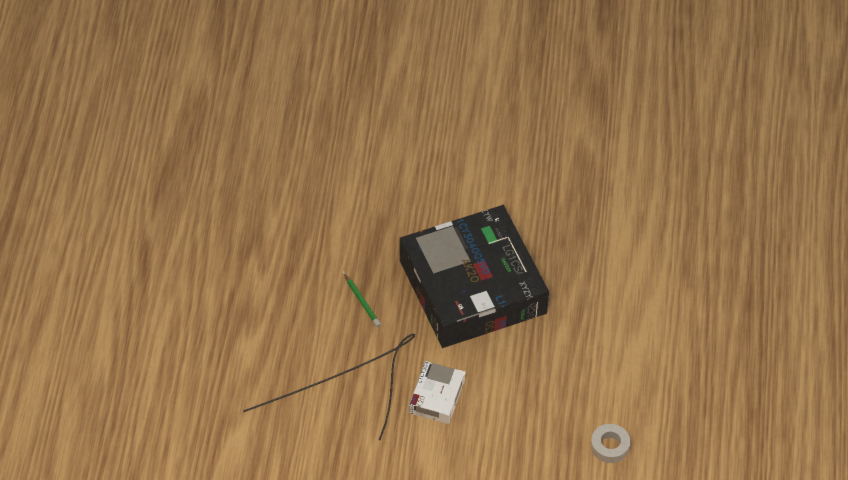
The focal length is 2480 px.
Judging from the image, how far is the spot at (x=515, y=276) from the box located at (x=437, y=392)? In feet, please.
0.8 ft
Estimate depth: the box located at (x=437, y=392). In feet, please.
12.9 ft
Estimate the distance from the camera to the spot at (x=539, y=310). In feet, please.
13.3 ft
